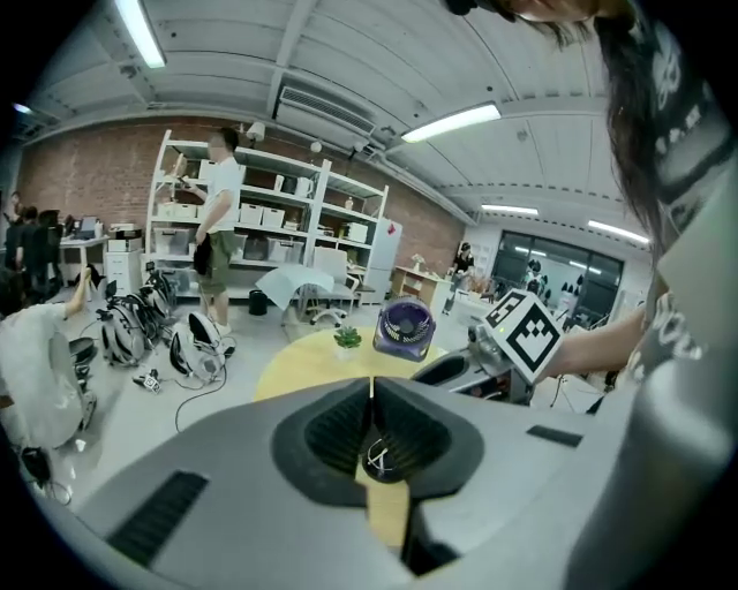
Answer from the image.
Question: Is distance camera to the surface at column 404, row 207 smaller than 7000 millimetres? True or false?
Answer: true

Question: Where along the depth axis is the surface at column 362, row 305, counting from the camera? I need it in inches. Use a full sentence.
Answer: In camera coordinates, the surface at column 362, row 305 has a depth of 114.4 inches.

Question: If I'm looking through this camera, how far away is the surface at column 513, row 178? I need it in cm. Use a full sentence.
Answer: The estimated depth of the surface at column 513, row 178 from the camera is 214.0 centimetres.

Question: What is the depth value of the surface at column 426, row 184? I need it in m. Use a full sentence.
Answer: The camera sees the surface at column 426, row 184 at a depth of 3.021 metres.

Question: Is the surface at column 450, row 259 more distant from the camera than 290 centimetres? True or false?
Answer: true

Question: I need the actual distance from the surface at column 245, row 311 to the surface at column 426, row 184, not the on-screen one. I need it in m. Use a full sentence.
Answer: Between the surface at column 245, row 311 and the surface at column 426, row 184, the distance is 3.711 metres.

